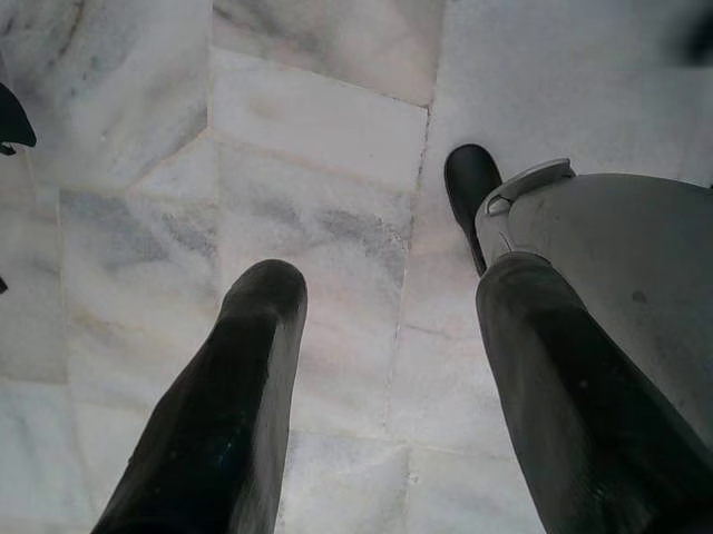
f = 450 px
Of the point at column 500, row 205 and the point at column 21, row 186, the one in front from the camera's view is the point at column 500, row 205.
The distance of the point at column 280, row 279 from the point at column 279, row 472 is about 3.6 cm.
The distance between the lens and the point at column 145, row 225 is 62.6 cm.
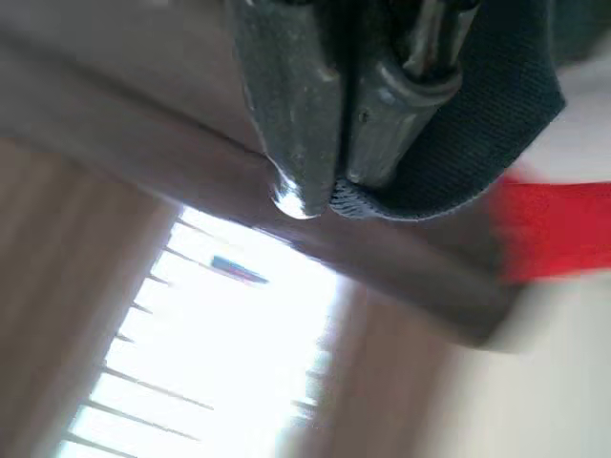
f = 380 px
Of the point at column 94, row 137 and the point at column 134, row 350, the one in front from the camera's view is the point at column 94, row 137.
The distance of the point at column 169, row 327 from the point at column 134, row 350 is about 12.4 cm.
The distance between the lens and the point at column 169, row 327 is 117.5 cm.
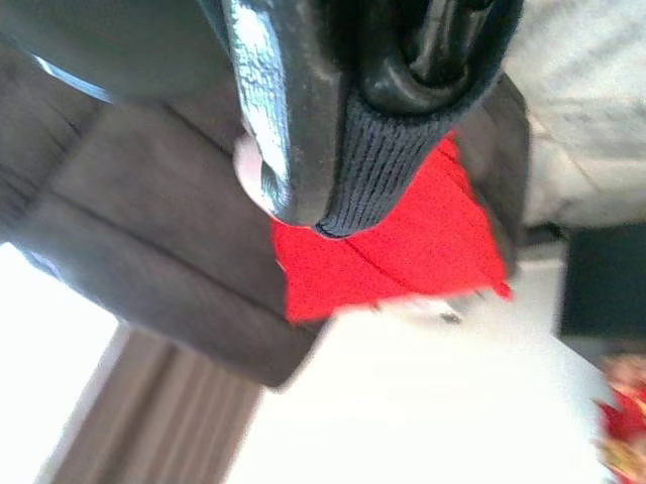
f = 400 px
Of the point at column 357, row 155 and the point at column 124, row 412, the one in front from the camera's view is the point at column 357, row 155.
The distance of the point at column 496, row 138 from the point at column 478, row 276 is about 31.4 cm.
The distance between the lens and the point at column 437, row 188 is 70.9 cm.
